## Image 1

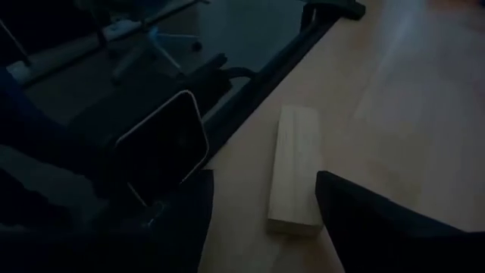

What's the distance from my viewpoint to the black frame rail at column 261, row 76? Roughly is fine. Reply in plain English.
The camera is 0.19 m from the black frame rail at column 261, row 76.
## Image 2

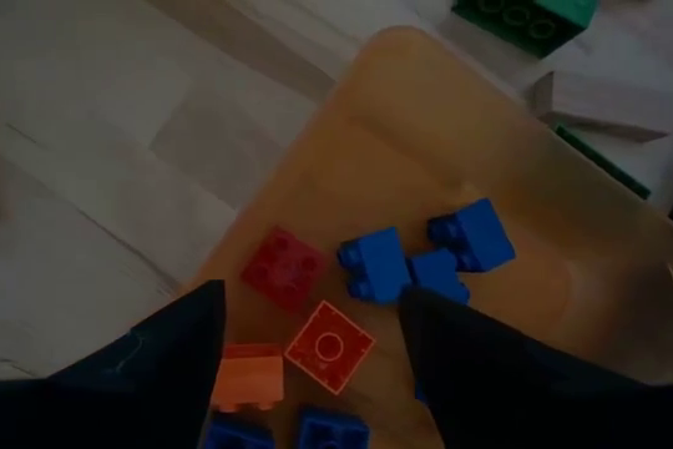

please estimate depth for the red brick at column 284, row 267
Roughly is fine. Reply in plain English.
Looks like 0.19 m.
